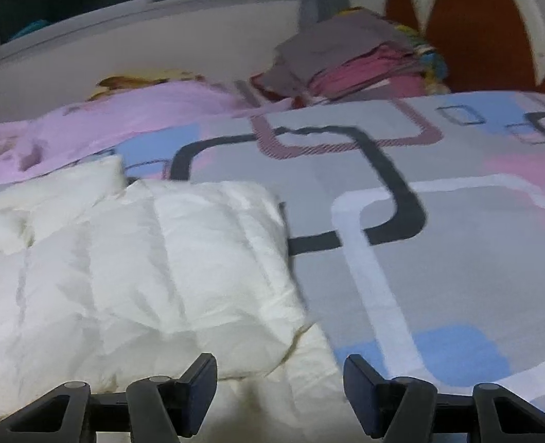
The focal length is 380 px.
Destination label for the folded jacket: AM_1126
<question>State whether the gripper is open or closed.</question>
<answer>The gripper is open.</answer>
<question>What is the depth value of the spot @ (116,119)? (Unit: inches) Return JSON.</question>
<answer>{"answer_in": 28.2}</answer>
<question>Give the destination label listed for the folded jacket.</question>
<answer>The destination label for the folded jacket is AM_1126.</answer>
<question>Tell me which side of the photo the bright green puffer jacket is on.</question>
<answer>The puffer jacket is on the left, but it's cream or white rather than bright green.</answer>
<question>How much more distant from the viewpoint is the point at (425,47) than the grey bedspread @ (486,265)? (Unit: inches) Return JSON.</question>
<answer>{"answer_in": 38.2}</answer>
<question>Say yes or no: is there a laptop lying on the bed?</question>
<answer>No, there is no laptop in view on the bed.</answer>
